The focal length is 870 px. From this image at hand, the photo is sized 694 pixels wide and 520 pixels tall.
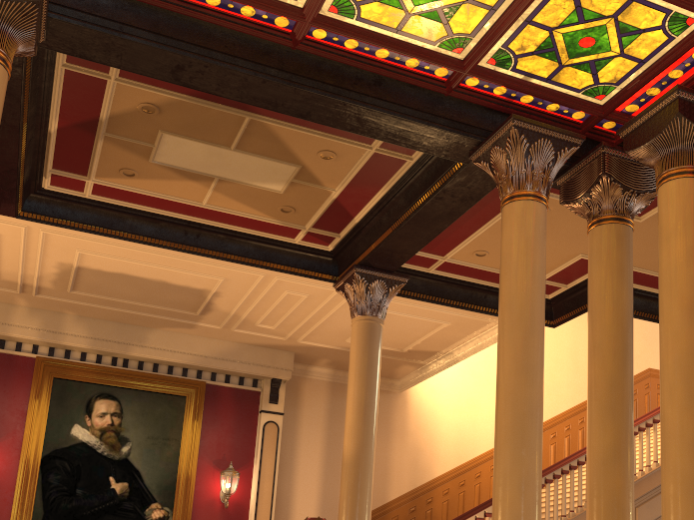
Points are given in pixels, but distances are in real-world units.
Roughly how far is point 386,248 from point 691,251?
362 centimetres

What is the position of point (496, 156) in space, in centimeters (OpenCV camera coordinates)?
(117, -79, 705)

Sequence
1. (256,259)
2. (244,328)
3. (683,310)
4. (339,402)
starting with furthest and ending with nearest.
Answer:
(339,402) > (244,328) > (256,259) > (683,310)

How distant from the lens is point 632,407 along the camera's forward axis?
21.4ft

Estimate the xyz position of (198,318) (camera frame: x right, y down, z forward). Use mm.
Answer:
(-2161, 870, 12806)

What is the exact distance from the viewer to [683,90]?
6.36 m

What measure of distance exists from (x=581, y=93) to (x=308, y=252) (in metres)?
3.89

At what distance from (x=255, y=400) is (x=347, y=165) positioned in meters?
6.58

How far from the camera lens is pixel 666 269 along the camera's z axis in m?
6.18

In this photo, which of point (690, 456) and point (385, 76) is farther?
point (385, 76)

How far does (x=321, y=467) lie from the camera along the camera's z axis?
14.1 m

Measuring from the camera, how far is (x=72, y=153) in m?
8.42

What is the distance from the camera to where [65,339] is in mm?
12816

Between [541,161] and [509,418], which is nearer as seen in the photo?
[509,418]

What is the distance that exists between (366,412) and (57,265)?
4.69 metres

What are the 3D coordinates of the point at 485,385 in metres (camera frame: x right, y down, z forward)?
(2.60, 2.31, 15.86)

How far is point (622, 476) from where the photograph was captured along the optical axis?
6.25 meters

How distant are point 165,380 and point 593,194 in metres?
8.24

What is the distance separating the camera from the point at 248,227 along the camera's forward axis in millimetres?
9615

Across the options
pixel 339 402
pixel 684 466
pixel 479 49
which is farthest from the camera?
pixel 339 402

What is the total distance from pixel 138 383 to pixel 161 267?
2982 mm

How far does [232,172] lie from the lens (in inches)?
336

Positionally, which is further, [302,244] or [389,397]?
[389,397]
